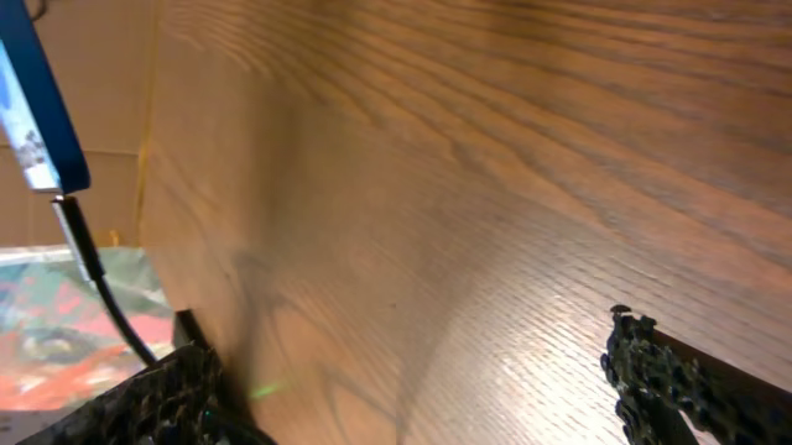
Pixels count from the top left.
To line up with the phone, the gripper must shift left.
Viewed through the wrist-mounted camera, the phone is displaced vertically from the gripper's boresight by 54 mm up.
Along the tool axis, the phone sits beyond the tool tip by 27 mm.
